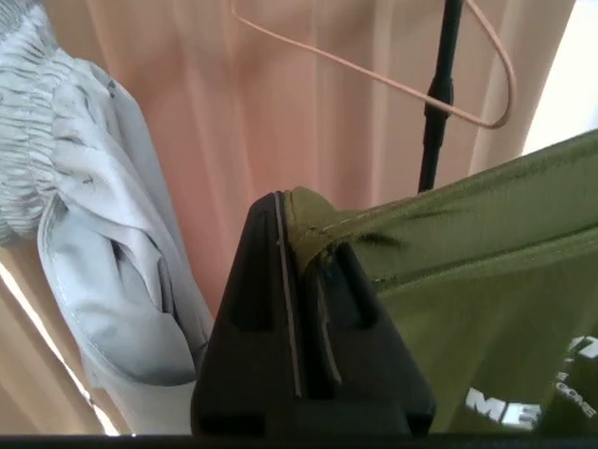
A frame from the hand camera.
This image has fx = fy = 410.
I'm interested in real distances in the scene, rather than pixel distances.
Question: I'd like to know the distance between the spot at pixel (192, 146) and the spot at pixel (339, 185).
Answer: 33.9 centimetres.

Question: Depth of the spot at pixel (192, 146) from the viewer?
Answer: 67.7 centimetres.

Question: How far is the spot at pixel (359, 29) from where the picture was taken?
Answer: 72.5 centimetres.

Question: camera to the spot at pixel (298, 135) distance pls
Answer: 76.9 centimetres.

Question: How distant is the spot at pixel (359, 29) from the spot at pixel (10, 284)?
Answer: 72.9 centimetres.

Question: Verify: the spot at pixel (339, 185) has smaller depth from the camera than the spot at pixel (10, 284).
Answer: No.

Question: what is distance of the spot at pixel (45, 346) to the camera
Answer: 69.1 centimetres.

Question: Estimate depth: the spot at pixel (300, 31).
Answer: 67.3 centimetres.

